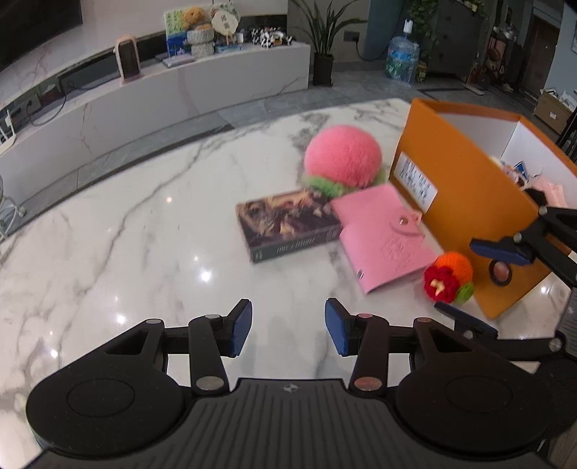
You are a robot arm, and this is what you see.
The estimated depth of the pink snap wallet at (382, 237) from the camera is 23.7 cm.
From the camera's viewpoint, the farther of the long stone bench at (162, 97) and the marble table at (126, 235) is the long stone bench.
Taking depth into account, the red flower at (449, 279) and pixel (89, 127) are 141.9 cm apart.
The camera is separated from pixel (349, 15) by 148.0 cm.
The distance from the camera to the orange box at (465, 201) is 21.2 cm.
From the lens, the red flower at (449, 279) is about 19.4 cm away.
